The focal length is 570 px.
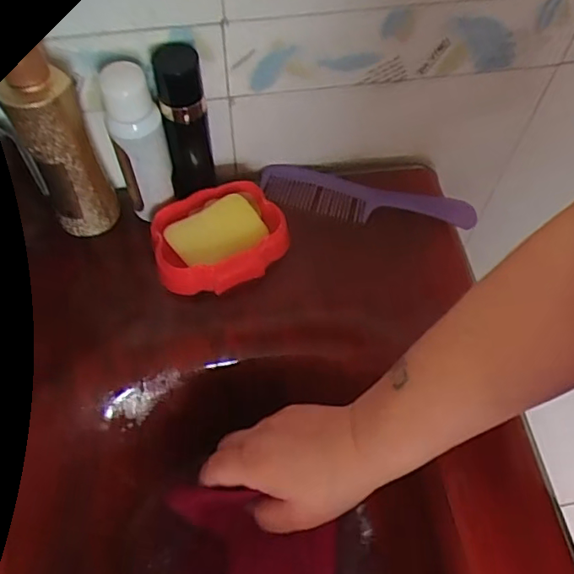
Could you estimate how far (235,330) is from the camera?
49.9 centimetres

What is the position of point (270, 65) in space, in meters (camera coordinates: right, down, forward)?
(-0.013, -0.180, 0.459)

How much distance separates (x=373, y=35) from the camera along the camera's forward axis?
1.494ft

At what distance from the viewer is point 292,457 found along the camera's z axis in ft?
1.276

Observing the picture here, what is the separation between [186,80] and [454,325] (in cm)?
25.8

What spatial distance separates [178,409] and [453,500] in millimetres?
241

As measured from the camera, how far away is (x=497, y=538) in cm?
45.4

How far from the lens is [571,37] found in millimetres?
483

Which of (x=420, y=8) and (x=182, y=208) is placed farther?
(x=182, y=208)

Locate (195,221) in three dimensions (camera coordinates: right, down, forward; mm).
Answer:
(-81, -58, 497)

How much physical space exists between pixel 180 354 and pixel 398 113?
301 mm

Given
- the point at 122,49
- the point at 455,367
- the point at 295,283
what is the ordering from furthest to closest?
the point at 295,283
the point at 122,49
the point at 455,367

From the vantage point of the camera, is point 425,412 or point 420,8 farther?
point 420,8

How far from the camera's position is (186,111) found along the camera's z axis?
1.445ft

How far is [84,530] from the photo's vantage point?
17.64 inches

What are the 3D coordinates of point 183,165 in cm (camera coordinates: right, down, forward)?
(-9.4, -11.0, 51.1)

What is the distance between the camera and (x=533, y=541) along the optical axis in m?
0.450

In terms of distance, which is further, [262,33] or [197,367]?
[197,367]

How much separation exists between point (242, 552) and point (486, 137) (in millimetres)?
450

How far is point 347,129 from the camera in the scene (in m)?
0.541

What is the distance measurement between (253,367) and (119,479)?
0.470 ft

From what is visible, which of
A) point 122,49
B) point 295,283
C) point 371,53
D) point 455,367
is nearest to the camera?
point 455,367

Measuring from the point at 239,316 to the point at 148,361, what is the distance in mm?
87
